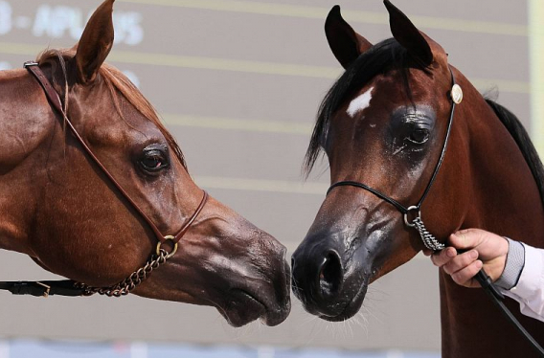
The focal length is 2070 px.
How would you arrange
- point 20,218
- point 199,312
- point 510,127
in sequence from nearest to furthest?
point 20,218 < point 510,127 < point 199,312

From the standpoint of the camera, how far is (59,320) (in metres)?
7.80

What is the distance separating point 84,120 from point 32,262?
12.5 feet

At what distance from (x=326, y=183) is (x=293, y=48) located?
570 mm

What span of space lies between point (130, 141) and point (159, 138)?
7 centimetres

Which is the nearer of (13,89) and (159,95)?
(13,89)

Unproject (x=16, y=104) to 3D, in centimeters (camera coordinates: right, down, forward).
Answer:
(-47, -14, 381)

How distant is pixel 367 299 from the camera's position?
4.29 metres

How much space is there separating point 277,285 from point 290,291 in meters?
0.10

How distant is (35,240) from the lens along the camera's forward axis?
3.87 meters

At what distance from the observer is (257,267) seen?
407 centimetres

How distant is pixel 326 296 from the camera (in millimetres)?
3924

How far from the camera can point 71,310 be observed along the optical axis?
7825 mm

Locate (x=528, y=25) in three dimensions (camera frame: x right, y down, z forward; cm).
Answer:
(112, -67, 905)

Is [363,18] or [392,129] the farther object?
[363,18]

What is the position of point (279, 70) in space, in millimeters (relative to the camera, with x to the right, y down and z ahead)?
(29, -443, 8441)

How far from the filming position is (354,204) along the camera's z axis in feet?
13.3

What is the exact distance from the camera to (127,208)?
12.9ft

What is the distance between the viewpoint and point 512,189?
431cm

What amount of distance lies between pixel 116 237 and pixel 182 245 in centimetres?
16

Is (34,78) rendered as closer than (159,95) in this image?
Yes

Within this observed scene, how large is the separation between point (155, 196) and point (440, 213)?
0.58 m

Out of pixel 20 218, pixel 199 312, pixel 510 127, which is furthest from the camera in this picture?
pixel 199 312
